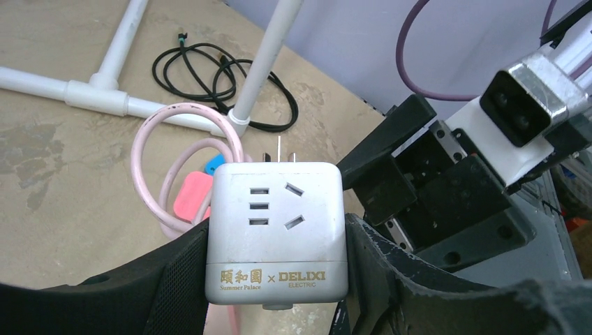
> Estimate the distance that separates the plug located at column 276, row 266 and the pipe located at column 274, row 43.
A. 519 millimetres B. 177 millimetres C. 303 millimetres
C. 303 millimetres
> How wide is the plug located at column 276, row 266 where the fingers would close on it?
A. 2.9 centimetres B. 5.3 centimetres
B. 5.3 centimetres
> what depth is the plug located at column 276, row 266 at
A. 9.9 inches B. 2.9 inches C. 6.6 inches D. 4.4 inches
D. 4.4 inches
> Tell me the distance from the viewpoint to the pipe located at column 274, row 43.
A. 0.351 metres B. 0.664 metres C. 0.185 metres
A. 0.351 metres
